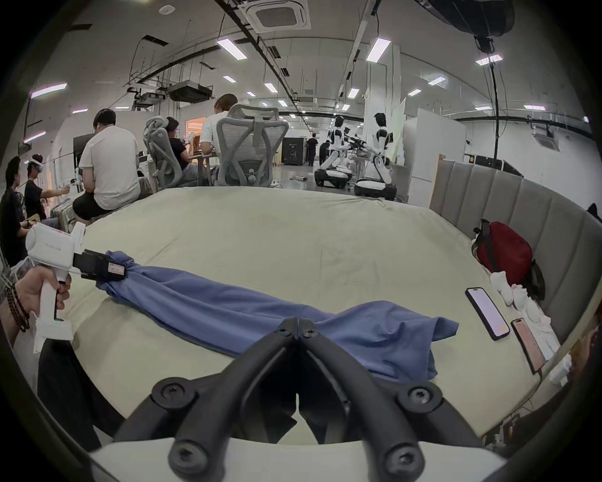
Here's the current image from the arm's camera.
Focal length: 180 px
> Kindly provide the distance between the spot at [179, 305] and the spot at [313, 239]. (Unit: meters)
0.370
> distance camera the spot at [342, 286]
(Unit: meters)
0.337
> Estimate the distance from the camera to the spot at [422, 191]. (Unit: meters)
2.523
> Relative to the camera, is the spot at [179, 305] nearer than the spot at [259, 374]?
No.
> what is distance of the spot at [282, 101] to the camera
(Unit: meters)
6.175
